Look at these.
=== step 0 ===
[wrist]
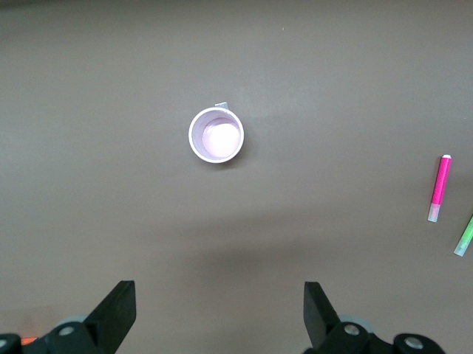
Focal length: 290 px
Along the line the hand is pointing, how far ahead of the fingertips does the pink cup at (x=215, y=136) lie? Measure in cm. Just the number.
39.5
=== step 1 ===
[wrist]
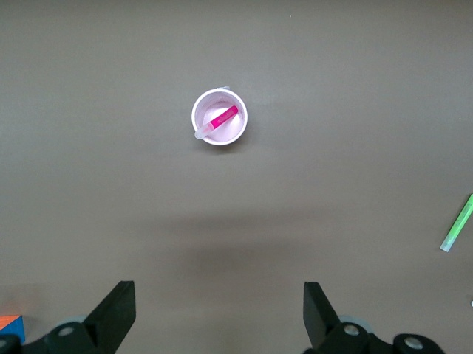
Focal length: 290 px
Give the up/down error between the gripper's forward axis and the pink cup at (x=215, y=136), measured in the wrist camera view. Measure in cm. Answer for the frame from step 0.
11.3 up
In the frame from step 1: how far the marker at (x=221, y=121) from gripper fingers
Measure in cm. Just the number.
36.2
